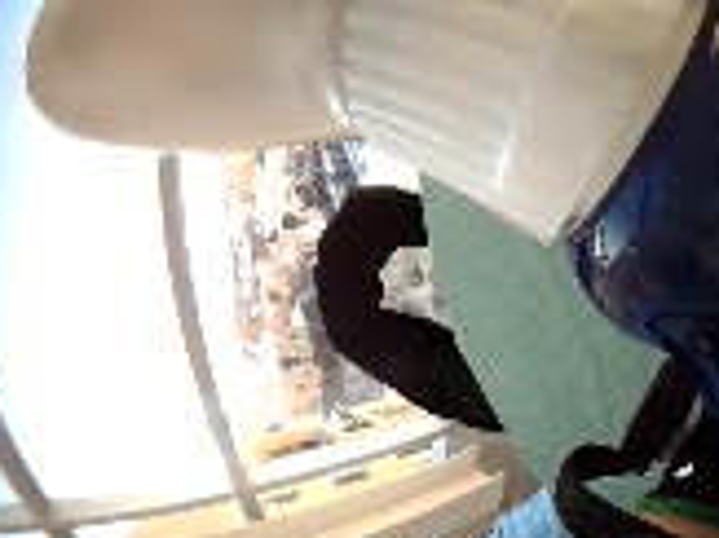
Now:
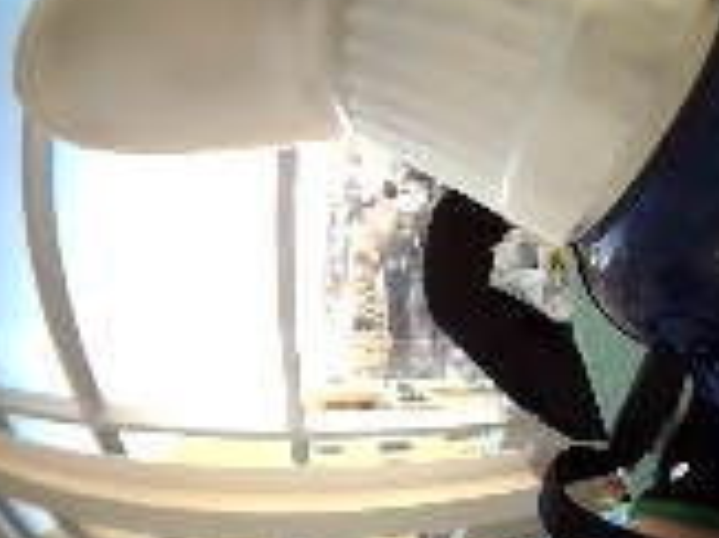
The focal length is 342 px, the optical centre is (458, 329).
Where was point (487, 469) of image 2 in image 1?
[439, 478]
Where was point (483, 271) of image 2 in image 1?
[377, 294]
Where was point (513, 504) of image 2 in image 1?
[467, 508]
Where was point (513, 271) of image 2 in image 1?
[402, 290]
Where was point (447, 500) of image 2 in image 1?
[411, 518]
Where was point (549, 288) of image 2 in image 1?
[436, 301]
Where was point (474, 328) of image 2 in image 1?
[380, 351]
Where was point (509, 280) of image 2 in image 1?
[401, 298]
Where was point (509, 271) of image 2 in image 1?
[398, 290]
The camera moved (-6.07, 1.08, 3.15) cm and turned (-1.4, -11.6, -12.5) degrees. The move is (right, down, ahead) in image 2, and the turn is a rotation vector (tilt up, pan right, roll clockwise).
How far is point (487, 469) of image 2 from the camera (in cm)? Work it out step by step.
Match in image 1: (439, 478)
Lens distortion: too large to triangulate
Depth by eye: about 158.9 cm
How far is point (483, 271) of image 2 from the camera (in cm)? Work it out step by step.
Match in image 1: (377, 294)
Lens distortion: small
Without the rotation = (377, 294) rotated by (1.4, 11.6, 12.5) degrees = (457, 278)
Disparity in x = 457 - 483 = -26 px
Pixels from centre = 457 - 458 = -1 px
Depth = (focal length * move right - pixels from centre * move ahead) / disparity = (342 * (-6.07) - (-1) * 3.15) / (-26) = (-2075.94 - (-3.15)) / (-26) = -2072.79 / (-26) = 79.7 cm
